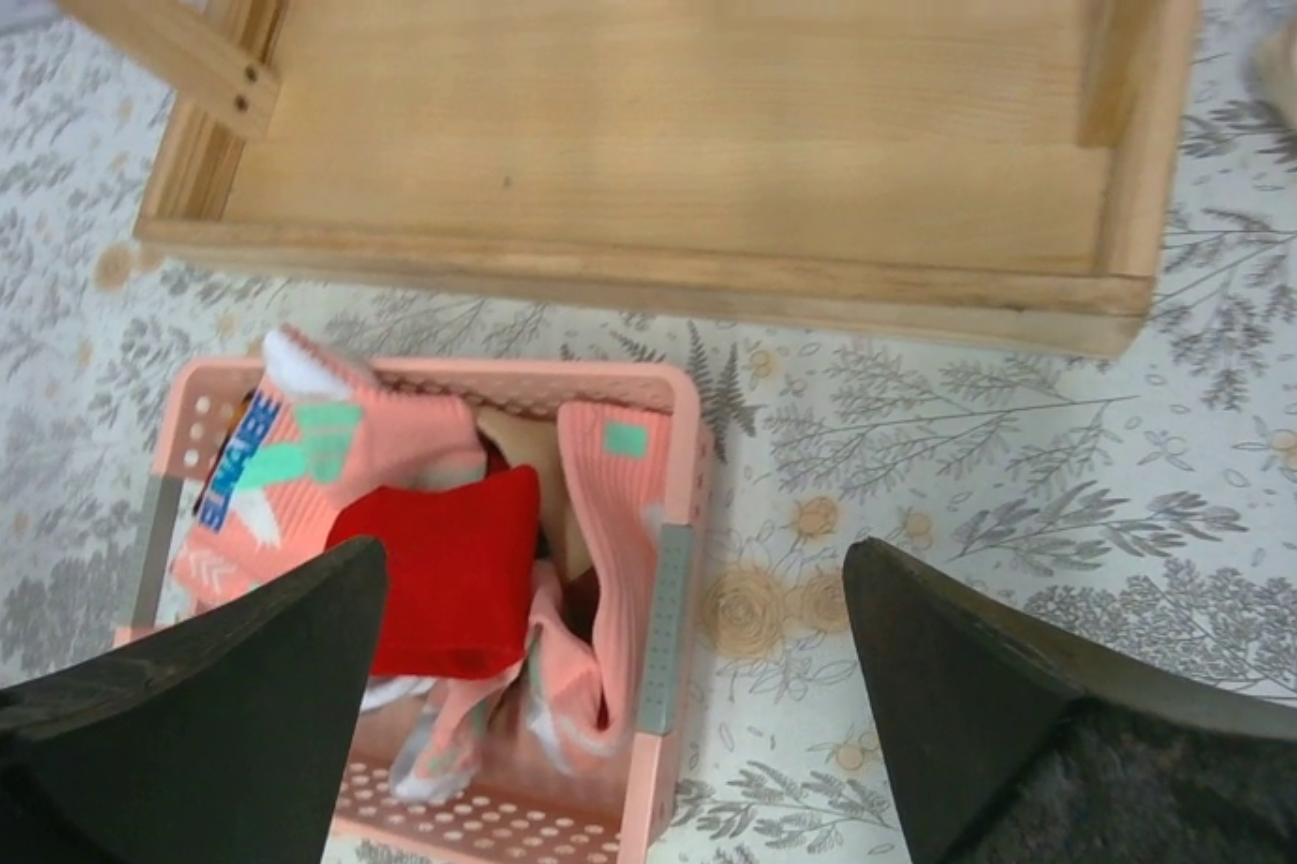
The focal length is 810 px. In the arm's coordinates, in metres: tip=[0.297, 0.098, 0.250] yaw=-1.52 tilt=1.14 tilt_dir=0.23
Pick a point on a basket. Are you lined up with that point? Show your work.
Basket: pixel (553, 833)
Spot straight below the gripper: (819, 613)
Gap right in the picture ≈ -0.114 m
Gap up in the picture ≈ -0.094 m
Picture right, in the arm's axes = (cos(yaw), sin(yaw)) = (cos(-1.52), sin(-1.52)) = (0.051, -0.999)
Picture up, in the arm's axes = (-sin(yaw), cos(yaw)) = (0.999, 0.051)
Move = gap right · picture right + gap up · picture up = -0.114 · (0.051, -0.999) + (-0.094) · (0.999, 0.051) = (-0.100, 0.109) m
Target = tip + move = (0.297, 0.098) + (-0.100, 0.109) = (0.197, 0.207) m
Length of the move = √((-0.100)² + 0.109²) = 0.148 m
Lined up (within 0.02 m)? 0.148 ≥ 0.02, so no
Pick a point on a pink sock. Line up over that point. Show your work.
Pink sock: pixel (613, 435)
Spot straight below the gripper: (819, 613)
Gap right in the picture ≈ -0.078 m
Gap up in the picture ≈ 0.079 m
Picture right, in the arm's axes = (cos(yaw), sin(yaw)) = (cos(-1.52), sin(-1.52)) = (0.051, -0.999)
Picture up, in the arm's axes = (-sin(yaw), cos(yaw)) = (0.999, 0.051)
Move = gap right · picture right + gap up · picture up = -0.078 · (0.051, -0.999) + 0.079 · (0.999, 0.051) = (0.075, 0.082) m
Target = tip + move = (0.297, 0.098) + (0.075, 0.082) = (0.372, 0.180) m
Length of the move = √(0.075² + 0.082²) = 0.111 m
Lined up before the move (within 0.02 m)? 0.111 ≥ 0.02, so no
